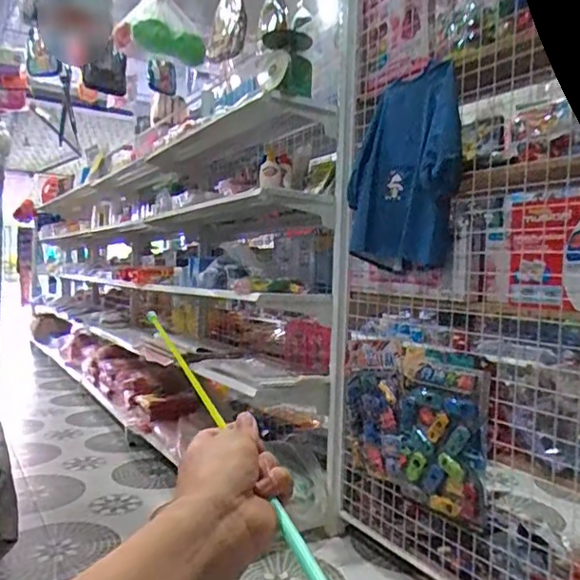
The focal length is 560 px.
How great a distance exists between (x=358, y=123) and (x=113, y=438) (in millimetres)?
1867

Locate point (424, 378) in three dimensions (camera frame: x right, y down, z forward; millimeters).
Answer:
(352, 233, 1473)

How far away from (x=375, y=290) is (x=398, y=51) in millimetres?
696

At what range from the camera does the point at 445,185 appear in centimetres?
138.1

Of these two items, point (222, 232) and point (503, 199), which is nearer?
point (503, 199)

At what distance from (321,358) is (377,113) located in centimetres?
90.8

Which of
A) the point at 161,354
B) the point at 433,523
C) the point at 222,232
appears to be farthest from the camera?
the point at 222,232

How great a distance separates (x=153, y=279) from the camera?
103.21 inches

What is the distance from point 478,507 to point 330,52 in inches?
57.95

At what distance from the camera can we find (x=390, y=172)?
4.973 ft

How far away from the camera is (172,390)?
2.61 m

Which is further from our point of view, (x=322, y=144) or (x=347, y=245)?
(x=322, y=144)

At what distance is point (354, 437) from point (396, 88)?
3.439 feet

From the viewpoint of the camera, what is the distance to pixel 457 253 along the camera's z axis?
1.41 meters

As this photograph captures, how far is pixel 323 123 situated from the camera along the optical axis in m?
1.88

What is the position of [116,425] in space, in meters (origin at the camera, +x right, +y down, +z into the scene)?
(-0.861, 0.673, 2.790)

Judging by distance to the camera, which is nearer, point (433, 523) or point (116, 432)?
point (433, 523)

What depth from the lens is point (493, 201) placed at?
1.33 m

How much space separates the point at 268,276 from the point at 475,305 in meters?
0.66

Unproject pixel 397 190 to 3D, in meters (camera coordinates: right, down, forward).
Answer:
(0.291, -0.268, 1.513)

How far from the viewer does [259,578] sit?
1.56m

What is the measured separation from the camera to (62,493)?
2.08 metres

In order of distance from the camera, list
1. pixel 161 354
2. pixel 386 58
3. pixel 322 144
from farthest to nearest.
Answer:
1. pixel 161 354
2. pixel 322 144
3. pixel 386 58
